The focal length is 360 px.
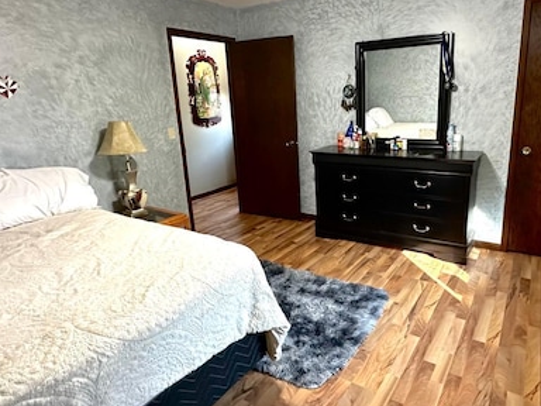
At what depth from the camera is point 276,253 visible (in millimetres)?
3268

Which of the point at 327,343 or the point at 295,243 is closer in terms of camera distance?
the point at 327,343

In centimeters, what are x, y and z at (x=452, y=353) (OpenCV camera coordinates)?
(97, 79, 184)

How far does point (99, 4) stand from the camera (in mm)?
2809

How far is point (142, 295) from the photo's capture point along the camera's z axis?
1.38 metres

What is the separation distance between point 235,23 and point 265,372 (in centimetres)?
350

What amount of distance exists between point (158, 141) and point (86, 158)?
0.64 metres

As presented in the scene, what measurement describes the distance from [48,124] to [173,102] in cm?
108

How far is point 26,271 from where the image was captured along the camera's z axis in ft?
5.50

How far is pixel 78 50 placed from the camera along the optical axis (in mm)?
2749

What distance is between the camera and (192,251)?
5.57ft

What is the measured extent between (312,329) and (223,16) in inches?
127

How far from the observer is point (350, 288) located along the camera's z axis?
2.53 metres

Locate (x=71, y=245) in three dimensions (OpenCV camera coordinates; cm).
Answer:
(-95, 20, 192)

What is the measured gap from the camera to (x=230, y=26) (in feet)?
12.8

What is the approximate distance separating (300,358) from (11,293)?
50.5 inches

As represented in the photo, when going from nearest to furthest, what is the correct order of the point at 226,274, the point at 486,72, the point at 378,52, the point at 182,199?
1. the point at 226,274
2. the point at 486,72
3. the point at 378,52
4. the point at 182,199

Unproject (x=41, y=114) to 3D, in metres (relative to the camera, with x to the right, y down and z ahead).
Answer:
(-1.51, -0.60, 2.64)

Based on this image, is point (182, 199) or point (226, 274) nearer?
point (226, 274)

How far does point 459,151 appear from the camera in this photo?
2.83m

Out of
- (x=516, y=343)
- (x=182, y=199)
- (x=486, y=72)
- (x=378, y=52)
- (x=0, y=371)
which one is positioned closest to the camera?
(x=0, y=371)

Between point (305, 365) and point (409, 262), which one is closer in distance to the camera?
point (305, 365)

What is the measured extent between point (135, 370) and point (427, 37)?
9.71 feet
